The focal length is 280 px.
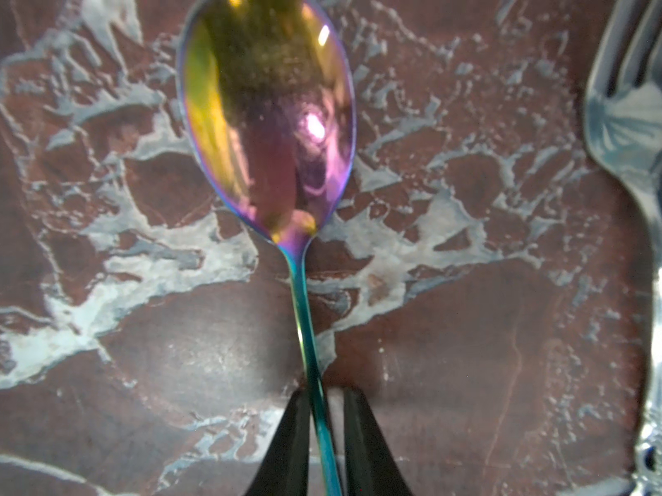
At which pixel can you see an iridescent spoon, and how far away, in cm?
[268,124], 7.2 cm

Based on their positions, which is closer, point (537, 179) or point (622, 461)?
point (537, 179)

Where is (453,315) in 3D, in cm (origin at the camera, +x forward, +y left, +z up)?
(9.0, -3.9, -2.0)

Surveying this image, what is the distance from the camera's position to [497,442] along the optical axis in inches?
4.01

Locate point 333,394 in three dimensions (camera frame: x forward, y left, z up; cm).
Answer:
(9.7, -0.1, -4.7)

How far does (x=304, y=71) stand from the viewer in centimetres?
7.0

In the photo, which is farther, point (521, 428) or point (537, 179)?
point (521, 428)

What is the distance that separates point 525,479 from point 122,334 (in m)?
0.152

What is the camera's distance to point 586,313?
9.0cm

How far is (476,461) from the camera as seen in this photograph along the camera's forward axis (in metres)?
0.104

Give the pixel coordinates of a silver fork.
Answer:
(659, 274)

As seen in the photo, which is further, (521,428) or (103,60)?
(521,428)

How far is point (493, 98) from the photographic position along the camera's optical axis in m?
0.075

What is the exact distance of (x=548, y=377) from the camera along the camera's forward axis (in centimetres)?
9.5

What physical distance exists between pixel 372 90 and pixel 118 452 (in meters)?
0.145

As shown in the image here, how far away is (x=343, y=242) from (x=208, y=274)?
0.043 meters

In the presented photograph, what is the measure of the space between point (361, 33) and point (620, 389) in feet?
0.442

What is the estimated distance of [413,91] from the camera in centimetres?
7.4

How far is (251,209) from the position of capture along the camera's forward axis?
3.05 inches
